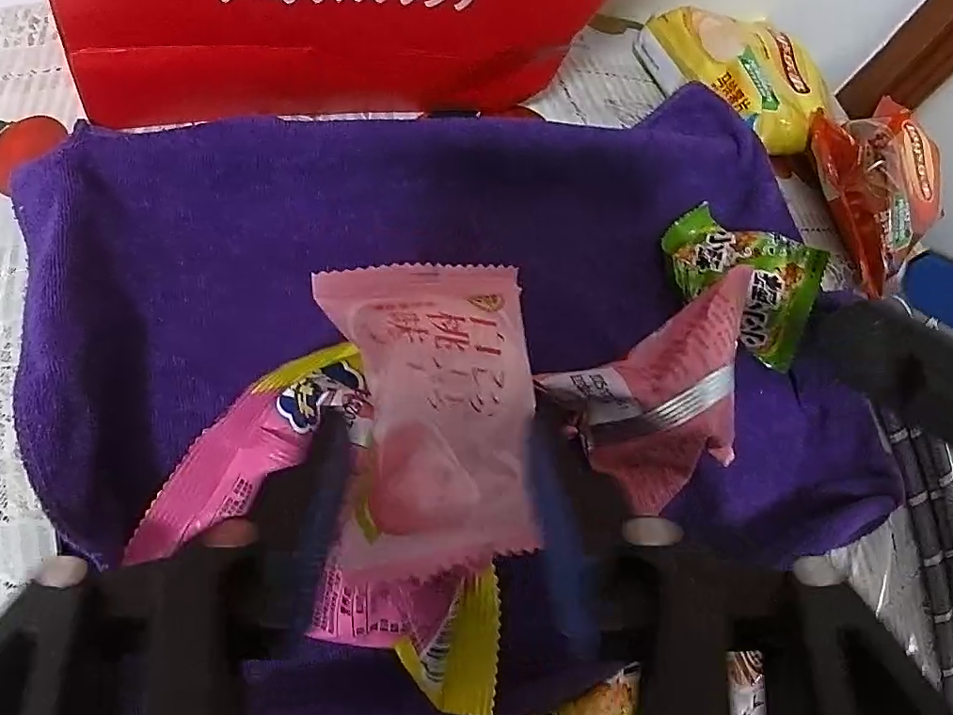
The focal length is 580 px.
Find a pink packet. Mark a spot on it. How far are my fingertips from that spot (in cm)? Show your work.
Where the fingertips would meet: at (436, 426), depth ≈ 13.1 cm
Pink packet: at (439, 338), depth ≈ 12.7 cm
Ahead = object depth − fingertip depth = 12.7 − 13.1 = -0.4 cm
Right of the fingertips ≈ 0.1 cm
Down from the fingertips ≈ -2.1 cm
Straight-line distance = √(ahead² + right² + down²) = √((-0.4)² + 0.1² + (-2.1)²) = 2.1 cm
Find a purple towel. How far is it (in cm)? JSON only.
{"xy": [178, 248], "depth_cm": 19.7}
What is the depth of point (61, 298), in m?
0.154
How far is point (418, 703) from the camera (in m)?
0.130
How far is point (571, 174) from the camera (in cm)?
25.2
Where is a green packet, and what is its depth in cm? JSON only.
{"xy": [701, 248], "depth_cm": 25.2}
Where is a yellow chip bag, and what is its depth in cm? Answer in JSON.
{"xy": [754, 66], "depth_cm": 30.0}
